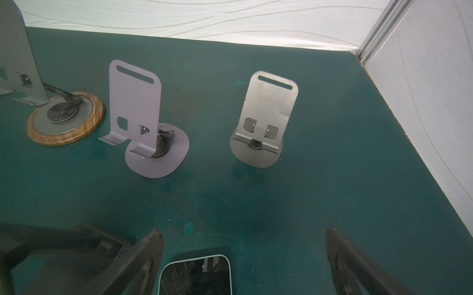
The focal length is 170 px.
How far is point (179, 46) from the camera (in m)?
0.380
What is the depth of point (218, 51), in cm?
38.7
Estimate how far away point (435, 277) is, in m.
0.201
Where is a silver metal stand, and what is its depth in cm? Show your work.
Location: (271, 93)
Endpoints: (241, 113), (285, 127)
Apparent size = sqrt((285 - 241)^2 + (127 - 113)^2) = 46 px
Physical size ≈ 5.7 cm
Distance from the camera = focal length * physical size / apparent size = 170 * 5.7 / 46 = 21.1 cm
